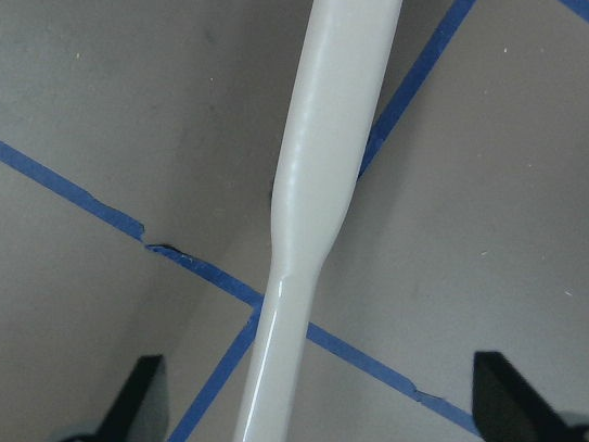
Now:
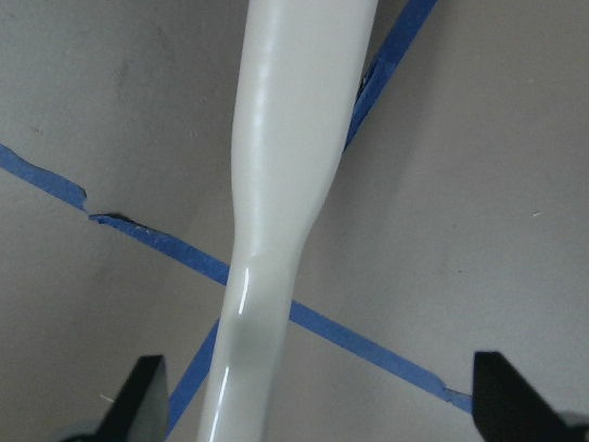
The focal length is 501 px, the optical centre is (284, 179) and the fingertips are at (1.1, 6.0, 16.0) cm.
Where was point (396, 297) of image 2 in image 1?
[380, 315]
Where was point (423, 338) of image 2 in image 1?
[400, 348]
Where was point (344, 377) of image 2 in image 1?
[338, 380]
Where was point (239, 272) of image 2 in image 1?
[274, 286]
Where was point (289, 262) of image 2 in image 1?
[311, 280]
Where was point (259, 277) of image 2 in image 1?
[289, 291]
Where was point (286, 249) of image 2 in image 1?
[310, 269]
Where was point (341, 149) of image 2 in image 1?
[351, 192]
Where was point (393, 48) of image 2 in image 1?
[381, 128]
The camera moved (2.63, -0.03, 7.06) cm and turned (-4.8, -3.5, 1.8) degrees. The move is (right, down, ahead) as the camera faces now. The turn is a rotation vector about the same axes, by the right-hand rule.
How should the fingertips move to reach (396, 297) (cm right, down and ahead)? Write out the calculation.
Match in image 1: (380, 315)
Lens distortion: small
Corrected for the turn = (380, 315) rotated by (4.8, 3.5, -1.8) degrees = (414, 269)
Parallax in y = 269 - 297 = -28 px
Pixels from centre = 269 - 179 = 90 px
Depth = (focal length × move down - pixels from centre × move ahead) / parallax = (501 × (-0.03) - 90 × 7.06) / (-28) = (-15.03 - 635.4) / (-28) = -650.43 / (-28) = 23.2 cm
Right of the camera = (x - centre x) × depth / focal length = (396 - 284) × 23.2 / 501 = 5.2 cm
Down from the camera = (y - centre y) × depth / focal length = (297 - 179) × 23.2 / 501 = 5.5 cm
Offset = (right, down, depth) - fingertips = (5.2, 5.5, 23.2) - (1.1, 6.0, 16.0) = (4.1, -0.5, 7.2) cm
Between the fingers? no
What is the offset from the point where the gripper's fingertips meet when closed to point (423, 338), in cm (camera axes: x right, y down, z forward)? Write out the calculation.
Match in image 1: (400, 348)
Lens distortion: small
Corrected for the turn = (400, 348) rotated by (4.8, 3.5, -1.8) degrees = (434, 301)
Parallax in y = 301 - 338 = -37 px
Pixels from centre = 301 - 179 = 122 px
Depth = (focal length × move down - pixels from centre × move ahead) / parallax = (501 × (-0.03) - 122 × 7.06) / (-37) = (-15.03 - 861.32) / (-37) = -876.35 / (-37) = 23.7 cm
Right of the camera = (x - centre x) × depth / focal length = (423 - 284) × 23.7 / 501 = 6.6 cm
Down from the camera = (y - centre y) × depth / focal length = (338 - 179) × 23.7 / 501 = 7.5 cm
Offset = (right, down, depth) - fingertips = (6.6, 7.5, 23.7) - (1.1, 6.0, 16.0) = (5.5, 1.5, 7.7) cm
Between the fingers? no
